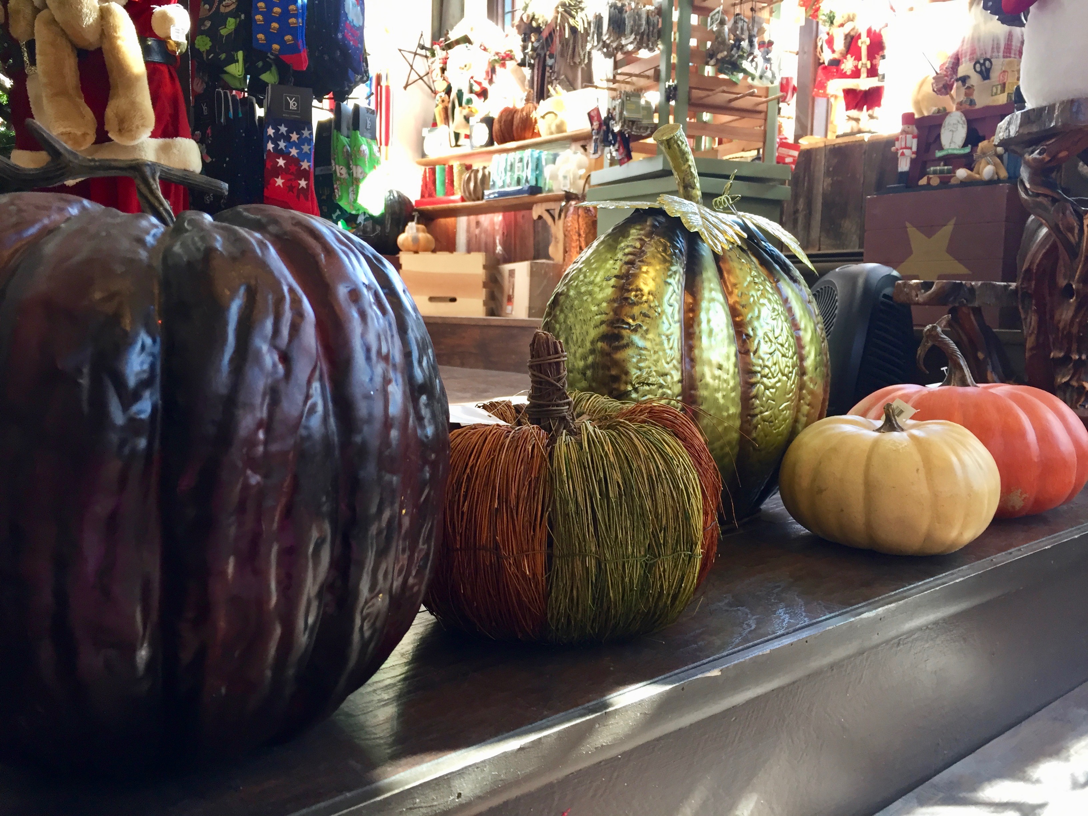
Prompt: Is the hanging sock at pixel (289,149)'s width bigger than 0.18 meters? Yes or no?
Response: No.

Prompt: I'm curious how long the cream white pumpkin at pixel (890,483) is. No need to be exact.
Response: The true length of the cream white pumpkin at pixel (890,483), not its pixel size, is 0.2 meters.

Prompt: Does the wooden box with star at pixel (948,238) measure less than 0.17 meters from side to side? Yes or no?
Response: No.

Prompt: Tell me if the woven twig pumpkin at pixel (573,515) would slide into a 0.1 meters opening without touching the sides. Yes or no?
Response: No.

